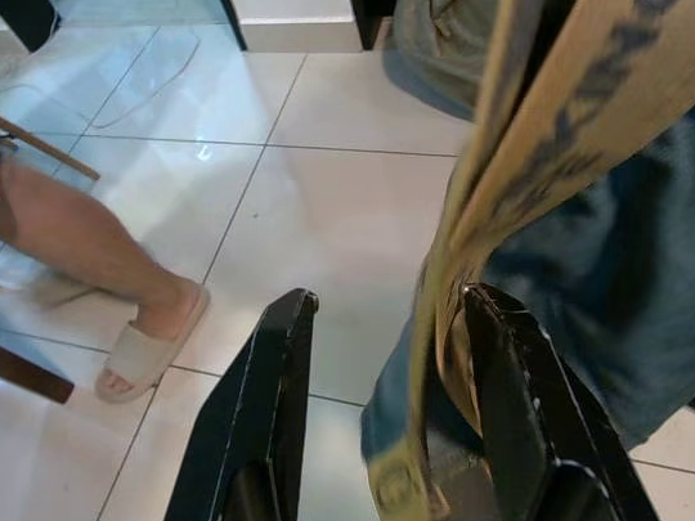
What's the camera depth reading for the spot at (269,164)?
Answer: 106.0 cm
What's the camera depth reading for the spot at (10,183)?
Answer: 72.1 cm
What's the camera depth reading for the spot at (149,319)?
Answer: 89.6 cm
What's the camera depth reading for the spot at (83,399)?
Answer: 91.2 cm
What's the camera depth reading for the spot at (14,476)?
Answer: 87.3 cm
